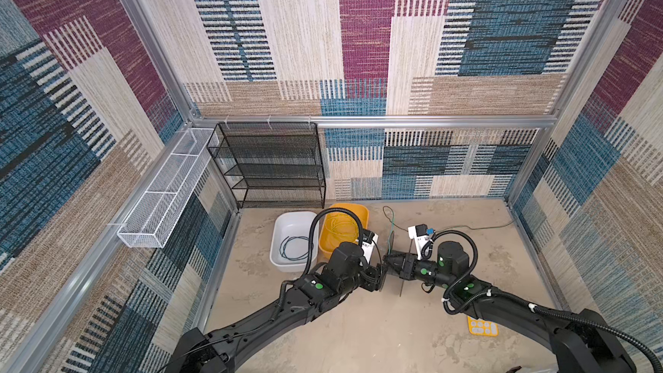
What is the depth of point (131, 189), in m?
0.713
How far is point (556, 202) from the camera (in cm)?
99.8
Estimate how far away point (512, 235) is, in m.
1.130
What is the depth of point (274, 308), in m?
0.510
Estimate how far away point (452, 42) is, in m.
0.811
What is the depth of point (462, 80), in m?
0.901
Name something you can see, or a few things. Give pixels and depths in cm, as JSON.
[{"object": "black wire shelf rack", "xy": [267, 164], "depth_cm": 112.3}, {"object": "white wire mesh basket", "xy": [150, 222], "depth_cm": 71.6}]
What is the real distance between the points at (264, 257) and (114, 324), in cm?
46.3
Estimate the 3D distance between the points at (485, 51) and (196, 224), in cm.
106.1
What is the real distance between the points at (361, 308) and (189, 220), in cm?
63.3
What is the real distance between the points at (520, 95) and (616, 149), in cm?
33.2
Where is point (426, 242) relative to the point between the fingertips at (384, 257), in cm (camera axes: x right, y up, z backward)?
10.6, 4.6, 5.7
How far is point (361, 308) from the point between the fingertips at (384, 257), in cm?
23.2
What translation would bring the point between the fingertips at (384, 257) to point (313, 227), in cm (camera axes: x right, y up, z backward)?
-17.0, 8.3, 15.9
